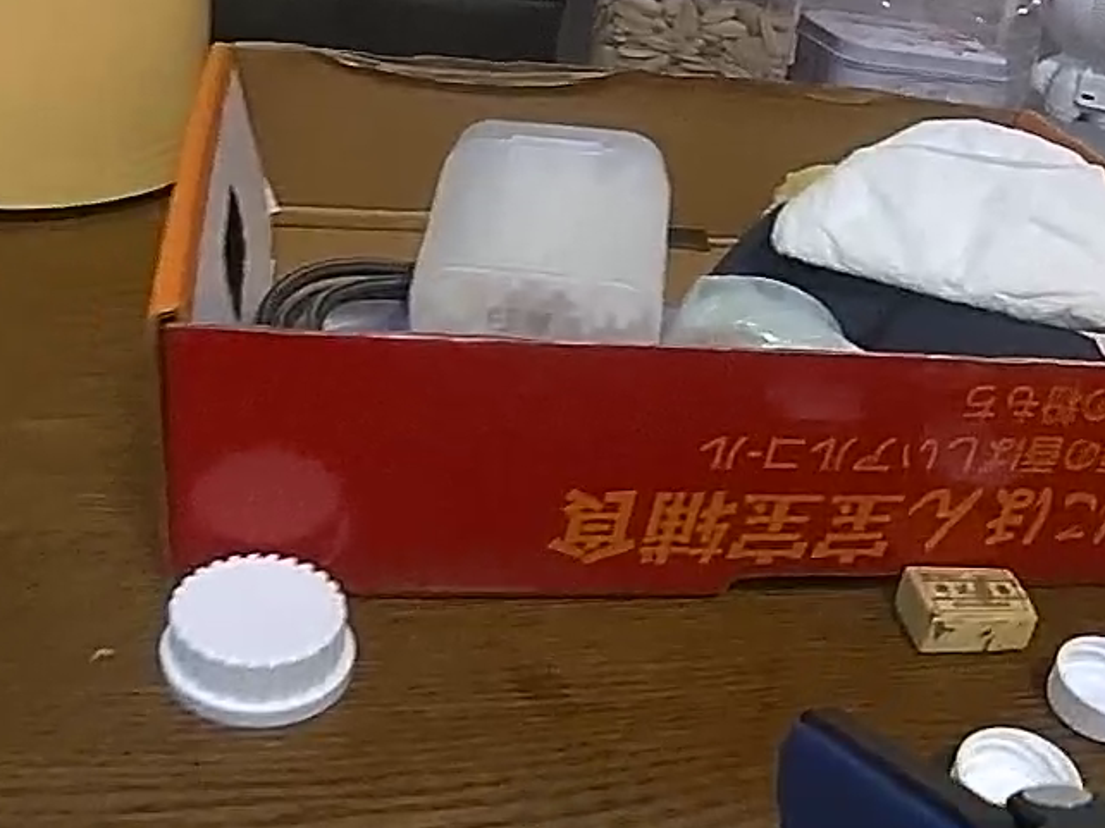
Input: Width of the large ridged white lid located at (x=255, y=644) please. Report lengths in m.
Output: 0.041 meters
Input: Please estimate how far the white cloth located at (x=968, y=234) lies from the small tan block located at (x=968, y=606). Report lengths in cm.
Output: 11.6 centimeters
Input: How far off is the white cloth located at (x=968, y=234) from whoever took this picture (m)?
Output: 0.341 meters
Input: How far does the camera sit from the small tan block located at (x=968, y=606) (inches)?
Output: 11.2 inches
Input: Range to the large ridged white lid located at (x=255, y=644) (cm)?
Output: 25.8 centimeters
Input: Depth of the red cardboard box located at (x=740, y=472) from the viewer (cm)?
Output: 28.1 centimeters
